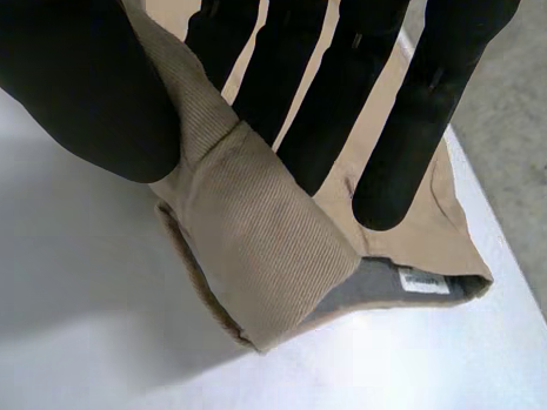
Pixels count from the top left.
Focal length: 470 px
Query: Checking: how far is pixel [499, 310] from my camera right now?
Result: 47.5 cm
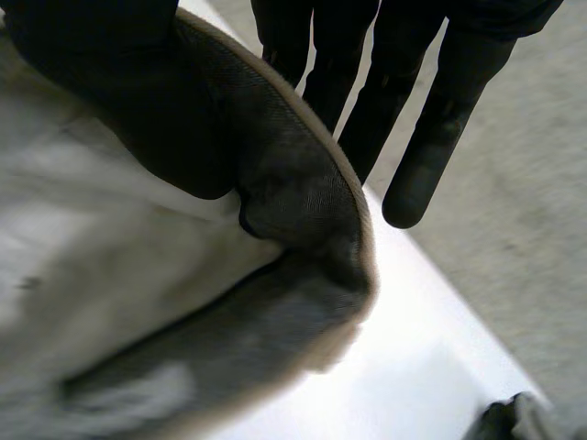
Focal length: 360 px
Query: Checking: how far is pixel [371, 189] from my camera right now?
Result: 61.6 cm
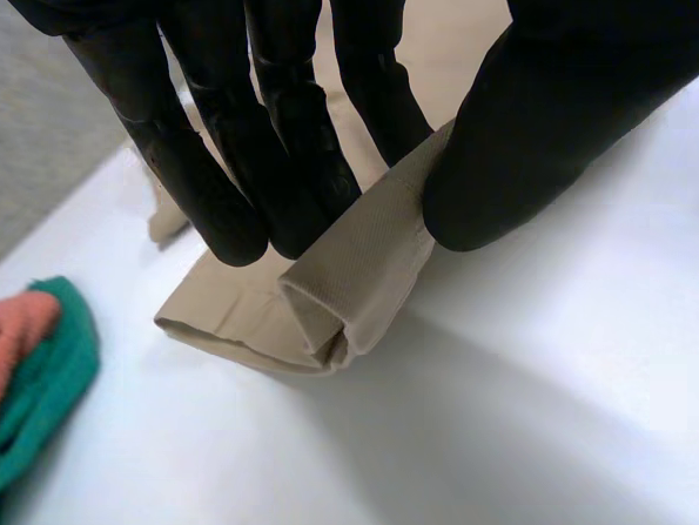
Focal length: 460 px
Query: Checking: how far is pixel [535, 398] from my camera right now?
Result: 18.5 cm
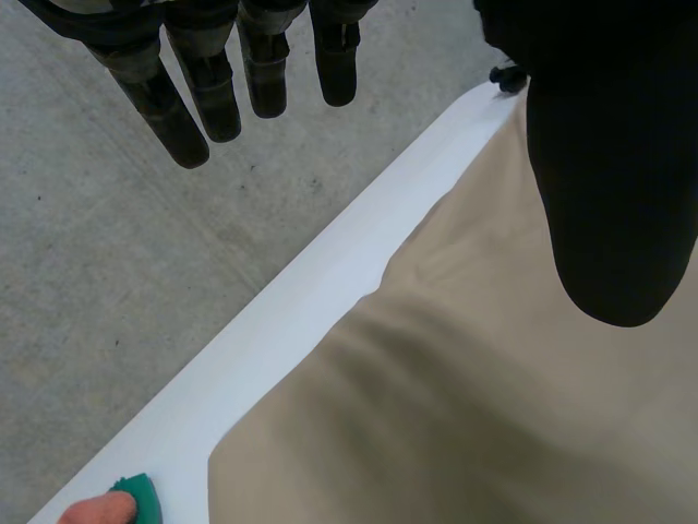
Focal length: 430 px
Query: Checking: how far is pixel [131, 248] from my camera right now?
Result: 64.9 cm
